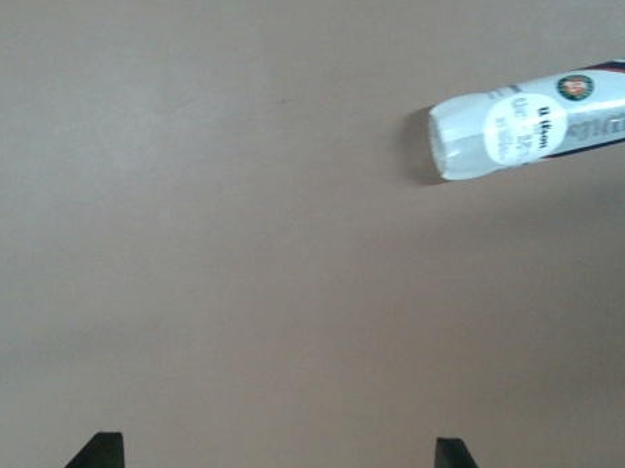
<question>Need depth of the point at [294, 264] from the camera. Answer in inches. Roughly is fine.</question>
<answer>22 inches</answer>
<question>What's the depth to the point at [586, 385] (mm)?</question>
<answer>579 millimeters</answer>
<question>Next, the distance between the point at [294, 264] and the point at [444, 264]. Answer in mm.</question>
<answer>159 millimeters</answer>
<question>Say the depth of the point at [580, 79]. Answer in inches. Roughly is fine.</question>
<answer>18 inches</answer>
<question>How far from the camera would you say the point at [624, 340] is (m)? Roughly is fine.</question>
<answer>0.57 meters</answer>
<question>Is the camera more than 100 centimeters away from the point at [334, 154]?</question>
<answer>no</answer>
